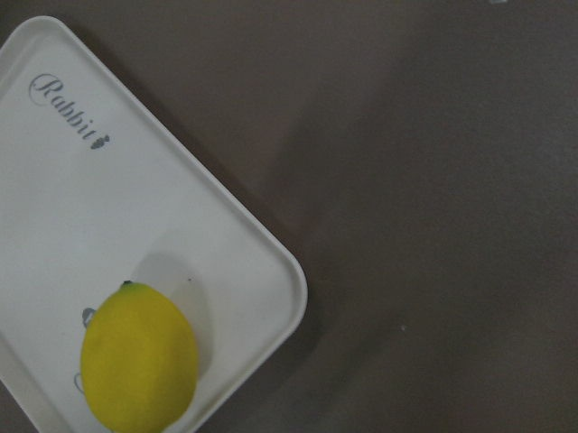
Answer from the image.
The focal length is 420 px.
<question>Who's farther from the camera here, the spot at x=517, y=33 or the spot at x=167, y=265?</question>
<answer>spot at x=167, y=265</answer>
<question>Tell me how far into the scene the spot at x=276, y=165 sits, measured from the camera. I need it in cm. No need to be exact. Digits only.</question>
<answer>27</answer>
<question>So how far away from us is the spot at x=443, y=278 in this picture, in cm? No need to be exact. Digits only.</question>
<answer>24</answer>
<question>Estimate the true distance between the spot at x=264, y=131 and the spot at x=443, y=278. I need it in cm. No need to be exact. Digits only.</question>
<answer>14</answer>
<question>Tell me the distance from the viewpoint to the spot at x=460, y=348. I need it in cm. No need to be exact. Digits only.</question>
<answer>24</answer>
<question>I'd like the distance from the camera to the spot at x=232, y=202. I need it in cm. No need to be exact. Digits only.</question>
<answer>27</answer>
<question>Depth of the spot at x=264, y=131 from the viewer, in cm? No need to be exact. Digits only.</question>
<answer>27</answer>
